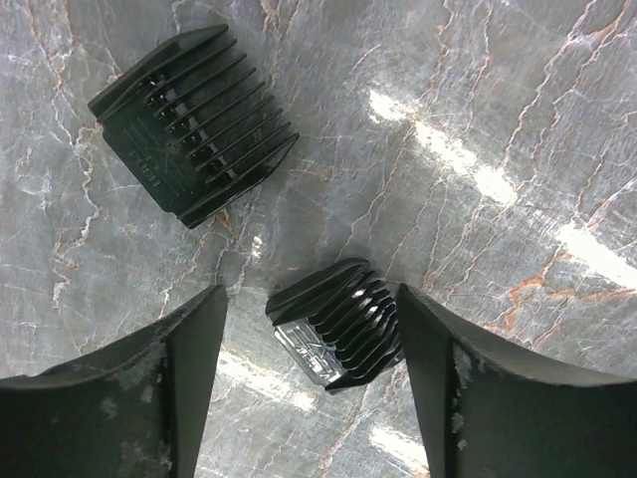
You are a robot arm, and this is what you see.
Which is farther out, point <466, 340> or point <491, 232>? point <491, 232>
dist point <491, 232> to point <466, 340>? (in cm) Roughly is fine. 6 centimeters
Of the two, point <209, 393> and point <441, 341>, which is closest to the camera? point <441, 341>
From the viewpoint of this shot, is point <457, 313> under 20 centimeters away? yes
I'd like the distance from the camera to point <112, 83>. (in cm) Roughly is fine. 12 centimeters
